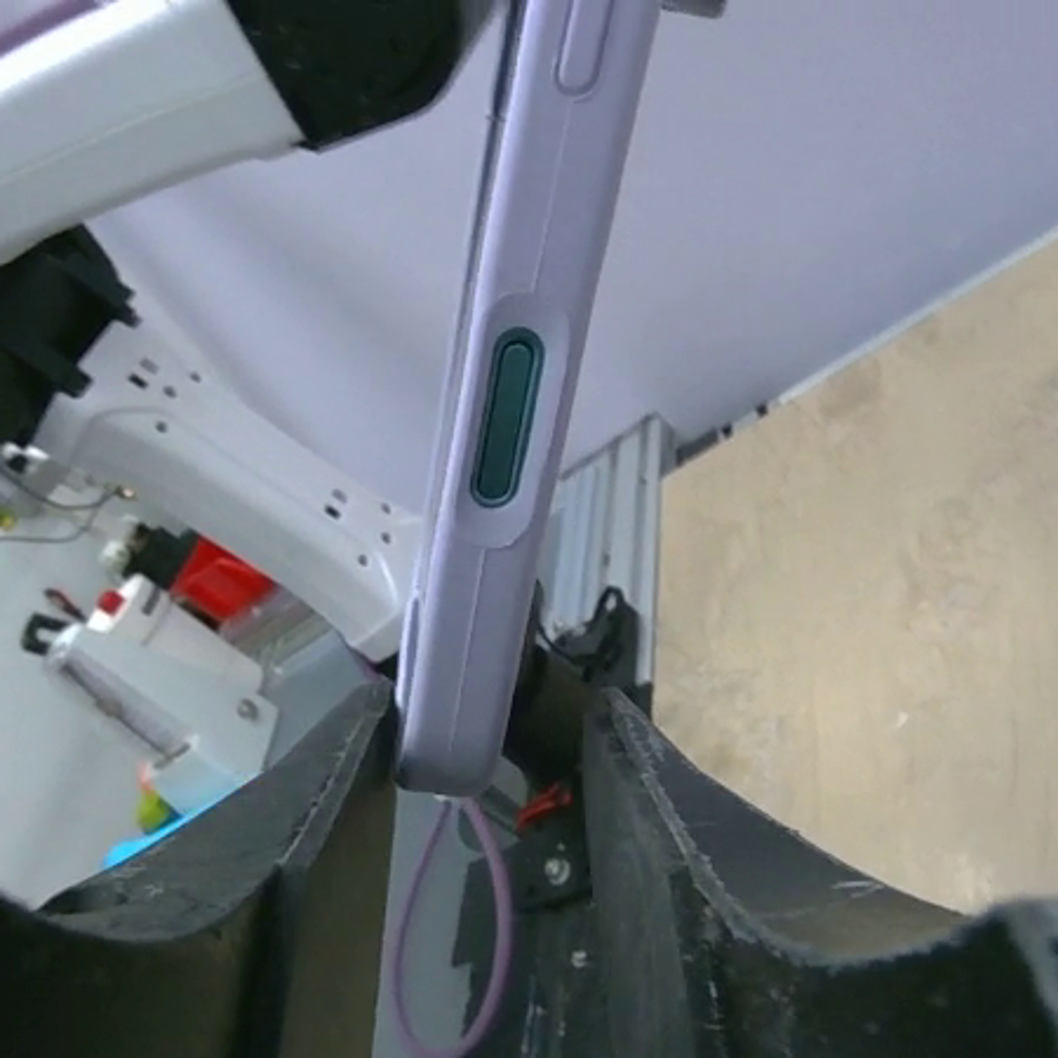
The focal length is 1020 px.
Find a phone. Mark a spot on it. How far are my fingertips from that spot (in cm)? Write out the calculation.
Where the fingertips would meet: pixel (485, 759), depth ~ 14.8 cm
Phone: pixel (525, 210), depth ~ 9.7 cm
Ahead = object depth - fingertip depth = 9.7 - 14.8 = -5.1 cm
Right of the fingertips ~ 0.4 cm
Down from the fingertips ~ -6.1 cm
Straight-line distance = sqrt(ahead**2 + right**2 + down**2) = sqrt((-5.1)**2 + 0.4**2 + (-6.1)**2) = 8.0 cm
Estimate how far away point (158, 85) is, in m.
0.311
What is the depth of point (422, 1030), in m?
0.543
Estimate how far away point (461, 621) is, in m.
0.112
